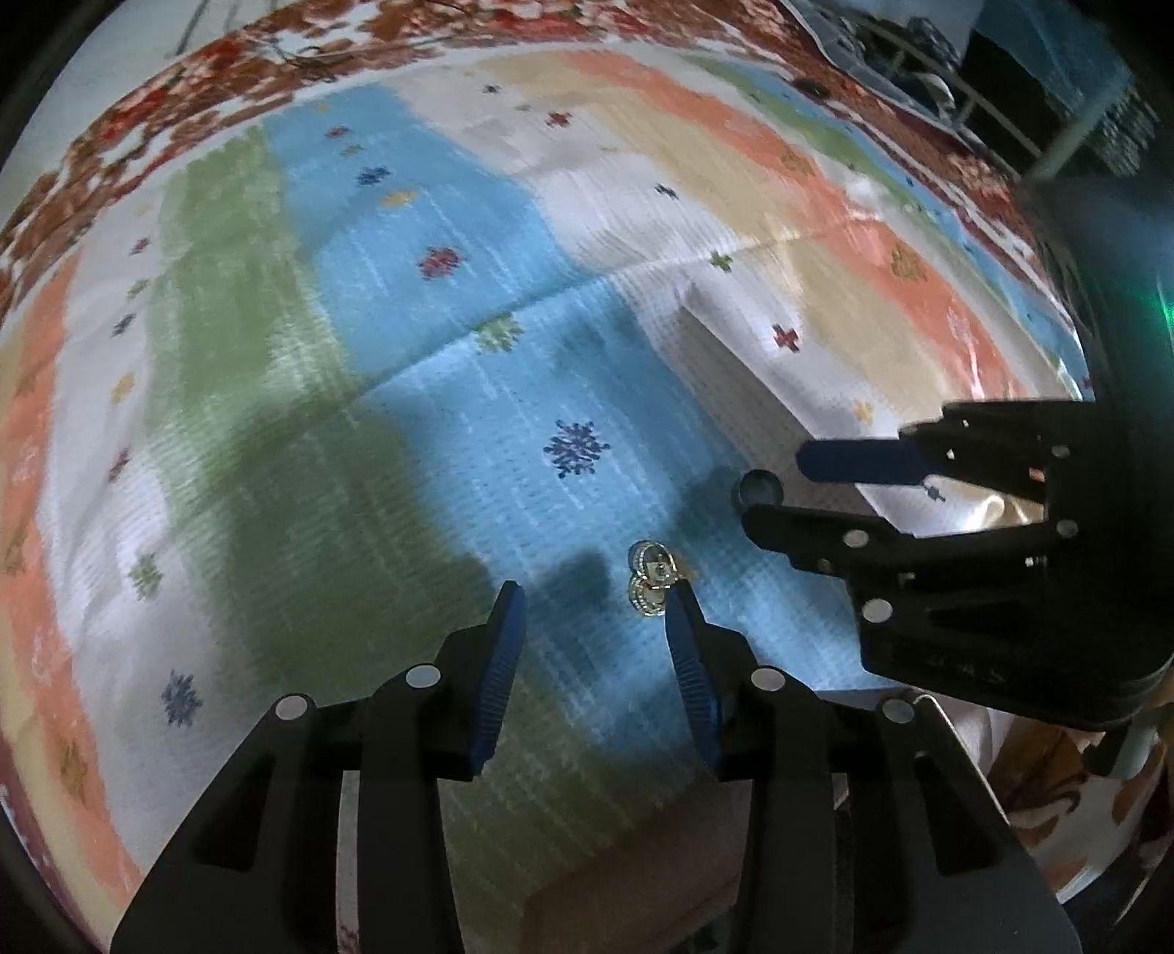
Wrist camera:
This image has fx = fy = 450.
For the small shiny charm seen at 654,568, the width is 1.9 centimetres.
